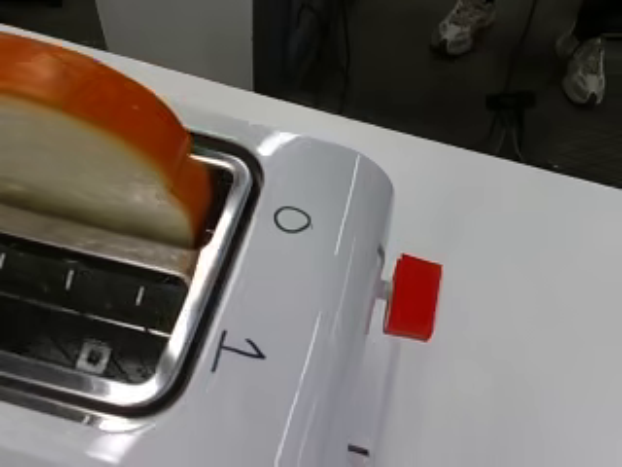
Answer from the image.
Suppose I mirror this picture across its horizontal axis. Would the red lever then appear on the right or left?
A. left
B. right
B. right
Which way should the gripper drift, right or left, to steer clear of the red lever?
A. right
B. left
B. left
